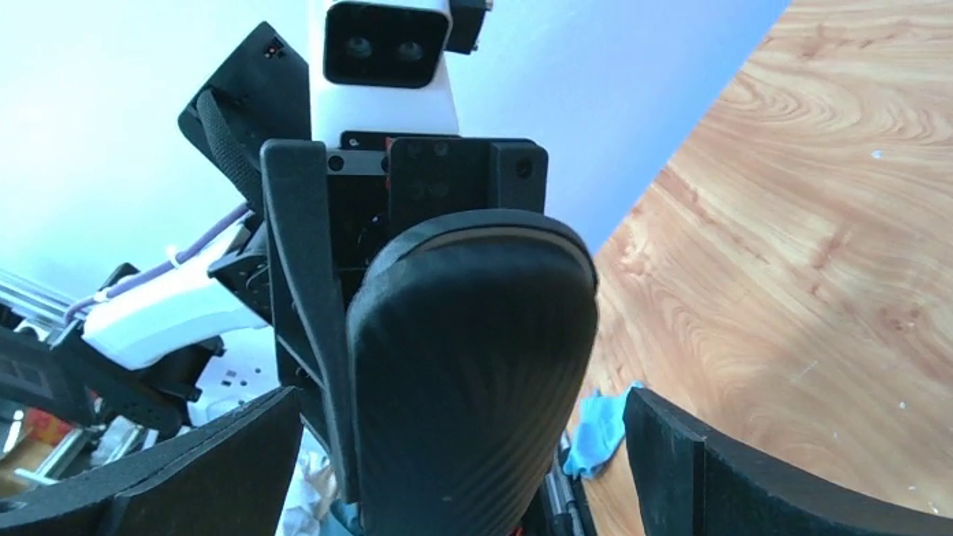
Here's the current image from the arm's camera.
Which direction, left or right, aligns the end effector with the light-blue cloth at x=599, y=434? Easy: right.
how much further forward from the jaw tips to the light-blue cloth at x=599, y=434 19.6 centimetres.
